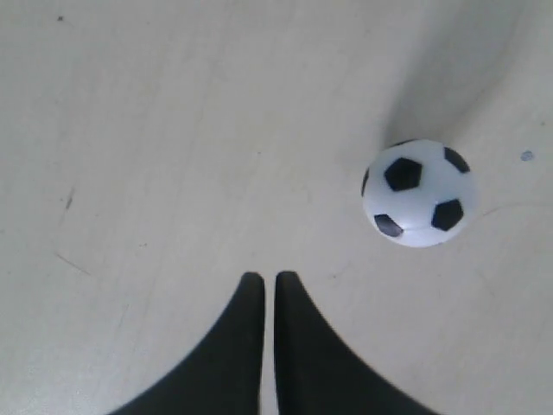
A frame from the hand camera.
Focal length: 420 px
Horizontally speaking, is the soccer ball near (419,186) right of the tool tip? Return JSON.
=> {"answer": true}
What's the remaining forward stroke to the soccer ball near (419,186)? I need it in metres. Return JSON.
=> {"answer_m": 0.018}
